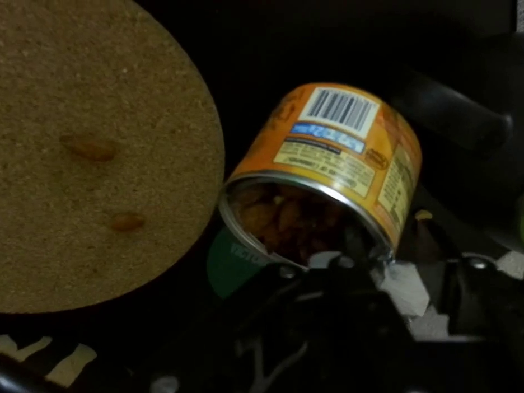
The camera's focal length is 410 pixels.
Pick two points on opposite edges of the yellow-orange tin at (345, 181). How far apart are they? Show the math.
Real size ≈ 7.5 cm
Edge pixels: (248, 150), (410, 202)
Size in pixels = √((410 - 248)² + (202 - 150)²) = 170 px
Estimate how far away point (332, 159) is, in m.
0.161
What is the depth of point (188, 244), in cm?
23.9
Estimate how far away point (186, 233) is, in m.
0.235
